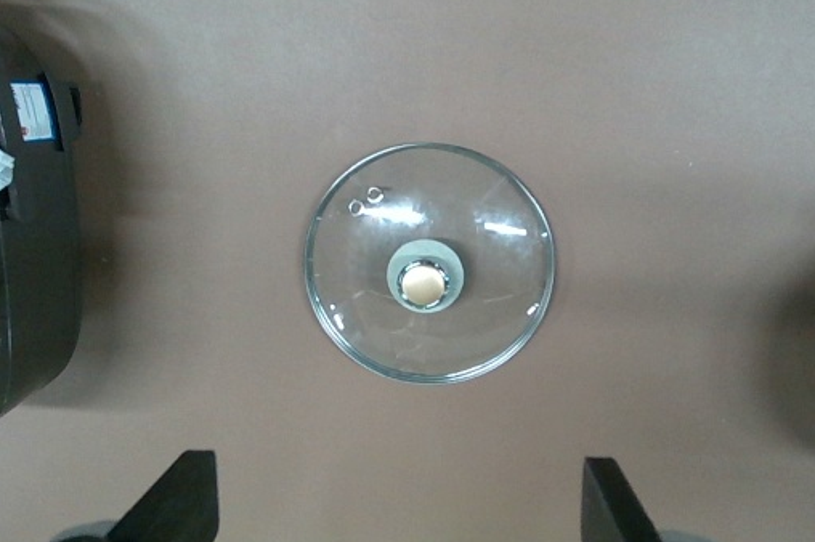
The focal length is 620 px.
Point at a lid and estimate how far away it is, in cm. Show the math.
Position in the image: (432, 257)
Opposite edges: (305, 262), (554, 262)
Span in the image = 554 - 305 = 249 px
Real span ≈ 24.2 cm
Depth = focal length · real span / span in the image = 620 · 24.2 / 249 = 60.3 cm
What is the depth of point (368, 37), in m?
0.56
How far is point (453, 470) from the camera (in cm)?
65.9
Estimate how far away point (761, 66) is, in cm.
55.2
